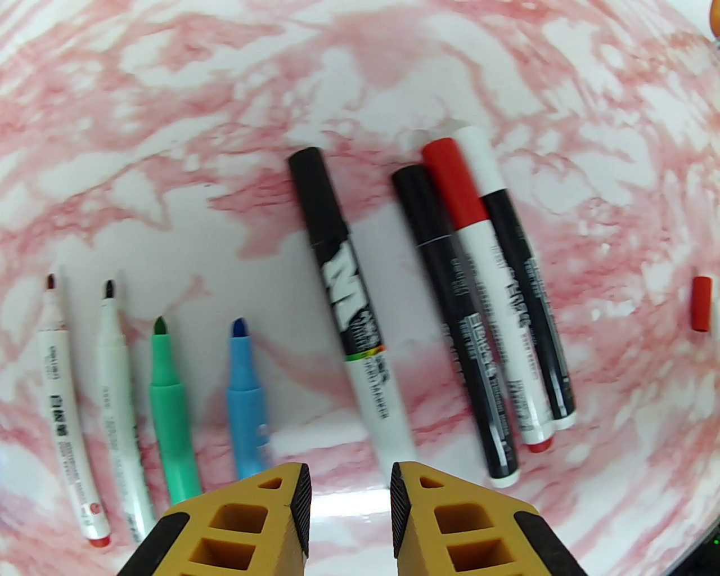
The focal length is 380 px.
**Question:** what depth is the white cap at (471, 139) at
(Unit: centimeters)
**Answer:** Around 15cm

**Question:** What's the distance between the slimmer black cap at (323, 220) and the blue pen at (246, 396), in centimeters?
**Answer:** Around 7cm

**Question:** how far is the red cap at (443, 158) from the white cap at (471, 139) in real life
(Unit: centimeters)
**Answer:** Around 2cm

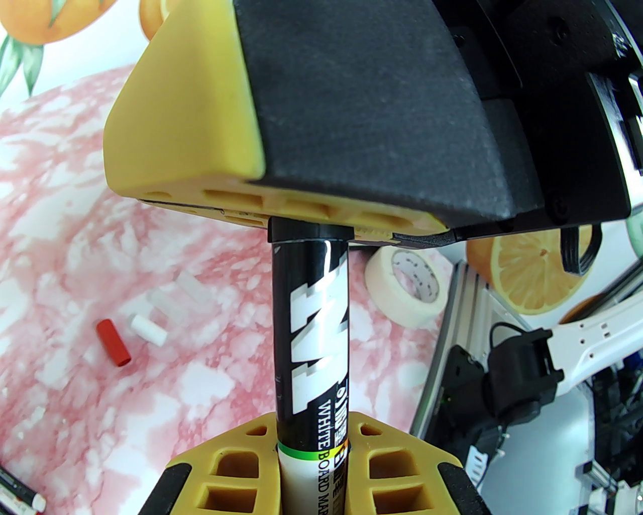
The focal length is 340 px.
**Question:** what depth is the masking tape roll at (409, 310) at
(Unit: centimeters)
**Answer:** Around 39cm

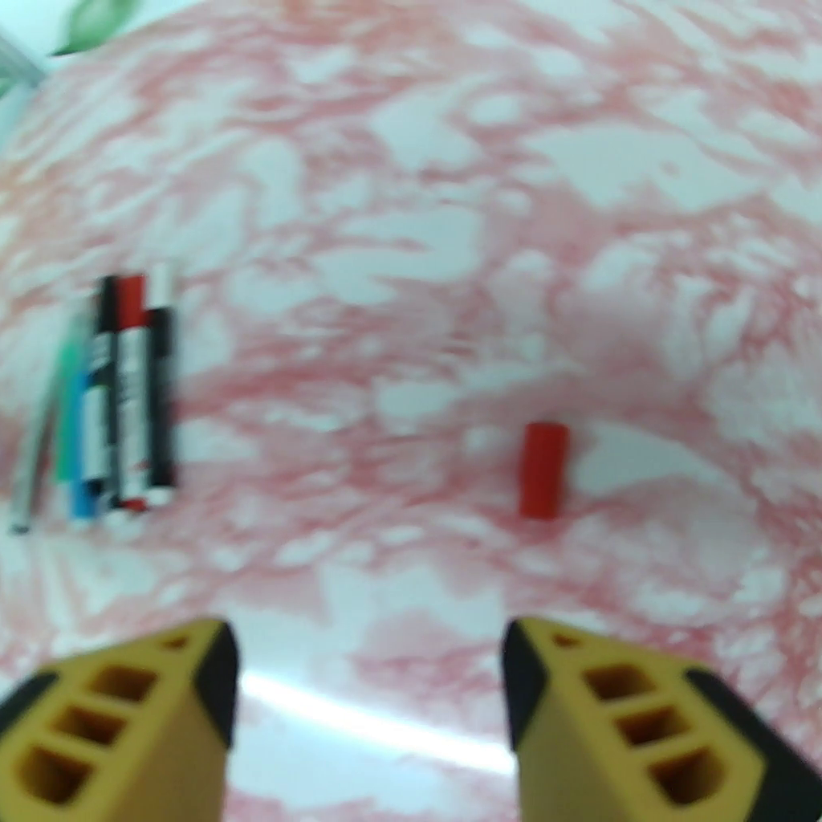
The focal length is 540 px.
**Question:** what depth is the red plastic cap at (543, 457) at
(Unit: centimeters)
**Answer:** Around 20cm

